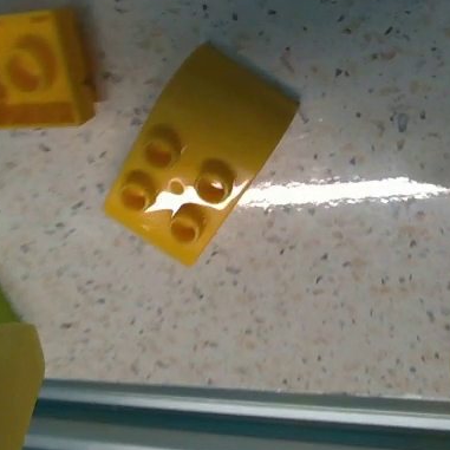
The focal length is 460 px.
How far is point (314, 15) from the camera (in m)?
0.12
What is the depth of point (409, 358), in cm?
15.4
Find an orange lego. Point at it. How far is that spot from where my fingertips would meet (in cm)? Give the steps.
Where the fingertips would meet: at (246, 346), depth ≈ 9.3 cm
Orange lego: at (26, 57), depth ≈ 12.9 cm
Forward = object depth − fingertip depth = 12.9 − 9.3 = 3.6 cm
Right of the fingertips ≈ -6.1 cm
Down from the fingertips ≈ -6.8 cm
Straight-line distance = √(forward² + right² + down²) = √(3.6² + (-6.1)² + (-6.8)²) = 9.8 cm
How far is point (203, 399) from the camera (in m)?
0.19
